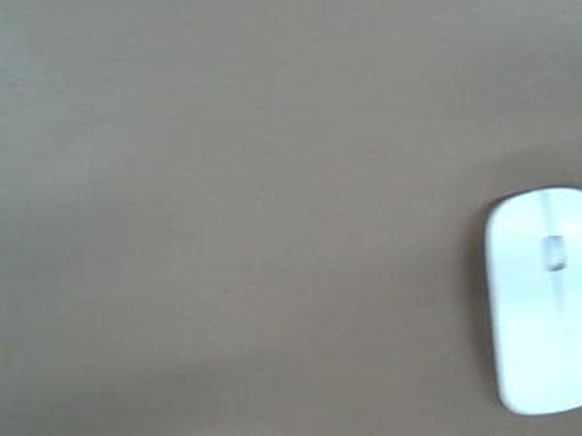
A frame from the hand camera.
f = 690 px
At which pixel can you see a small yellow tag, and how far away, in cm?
The camera can't see the small yellow tag from here.
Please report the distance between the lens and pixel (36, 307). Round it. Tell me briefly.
Roughly 33 cm.
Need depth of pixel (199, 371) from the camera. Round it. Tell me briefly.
That's 34 cm.
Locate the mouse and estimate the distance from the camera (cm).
(554, 300), 30 cm
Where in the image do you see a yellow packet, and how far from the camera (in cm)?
I'd need a view that shows the yellow packet, and this one doesn't.
